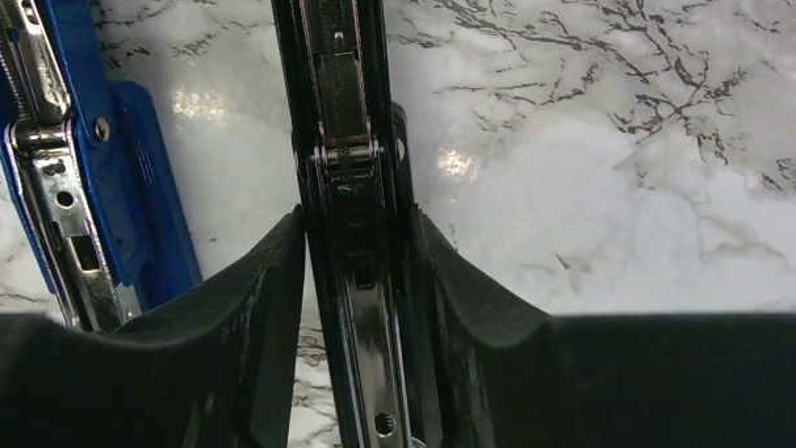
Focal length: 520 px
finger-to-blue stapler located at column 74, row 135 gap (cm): 7.6
